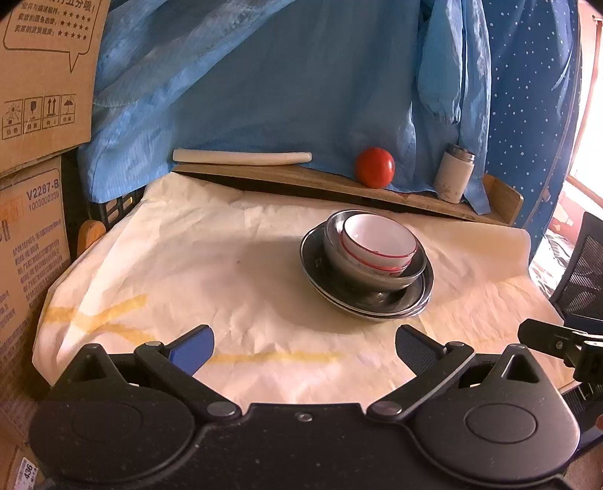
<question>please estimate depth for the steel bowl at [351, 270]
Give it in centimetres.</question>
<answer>27.1 cm</answer>
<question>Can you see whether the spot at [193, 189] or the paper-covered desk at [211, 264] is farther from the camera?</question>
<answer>The spot at [193, 189]</answer>
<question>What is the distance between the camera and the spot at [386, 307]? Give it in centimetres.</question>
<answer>27.4 cm</answer>
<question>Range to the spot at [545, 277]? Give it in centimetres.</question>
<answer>107.9 cm</answer>
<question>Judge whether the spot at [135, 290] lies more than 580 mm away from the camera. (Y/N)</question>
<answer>N</answer>
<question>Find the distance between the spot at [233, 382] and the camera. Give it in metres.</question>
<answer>0.198 m</answer>
